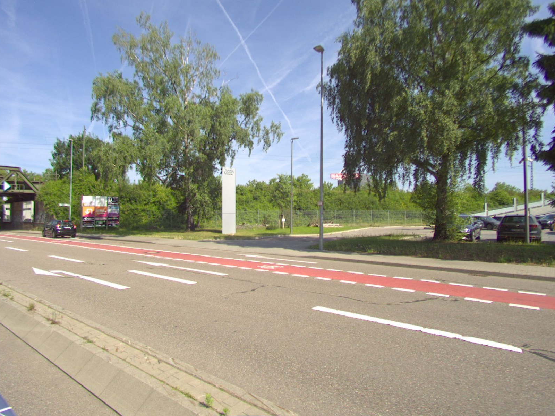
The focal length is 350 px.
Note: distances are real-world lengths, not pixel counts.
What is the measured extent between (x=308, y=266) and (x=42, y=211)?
43.7 meters

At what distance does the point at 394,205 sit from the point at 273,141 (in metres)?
33.0

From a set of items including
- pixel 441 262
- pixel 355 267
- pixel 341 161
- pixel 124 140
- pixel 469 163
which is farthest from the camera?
pixel 124 140

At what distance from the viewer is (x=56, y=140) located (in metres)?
61.4

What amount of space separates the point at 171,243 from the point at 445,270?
16.5 metres

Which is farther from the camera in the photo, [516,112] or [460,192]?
[460,192]

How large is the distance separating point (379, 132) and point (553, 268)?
756 centimetres

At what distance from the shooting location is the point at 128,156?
24.2 metres

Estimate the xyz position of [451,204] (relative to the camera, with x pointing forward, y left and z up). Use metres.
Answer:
(18.04, -8.64, 0.20)

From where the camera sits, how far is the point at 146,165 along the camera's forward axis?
80.2 feet

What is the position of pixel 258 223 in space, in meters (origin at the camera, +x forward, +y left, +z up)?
(40.91, 2.28, -1.75)

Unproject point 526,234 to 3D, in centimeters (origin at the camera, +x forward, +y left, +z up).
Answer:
(1739, -1174, -122)

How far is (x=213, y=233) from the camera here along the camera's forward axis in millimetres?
29781

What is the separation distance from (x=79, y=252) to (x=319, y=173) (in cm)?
1230

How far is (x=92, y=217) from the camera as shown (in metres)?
37.1

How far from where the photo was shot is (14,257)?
1244 cm

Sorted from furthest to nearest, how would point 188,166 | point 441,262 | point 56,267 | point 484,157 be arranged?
1. point 188,166
2. point 484,157
3. point 441,262
4. point 56,267

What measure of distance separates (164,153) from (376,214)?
3552 cm

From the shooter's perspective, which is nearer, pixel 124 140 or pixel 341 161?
pixel 341 161

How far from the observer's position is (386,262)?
13.4 meters

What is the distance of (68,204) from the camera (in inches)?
1656

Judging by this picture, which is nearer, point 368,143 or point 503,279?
point 503,279

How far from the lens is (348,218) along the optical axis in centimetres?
5062
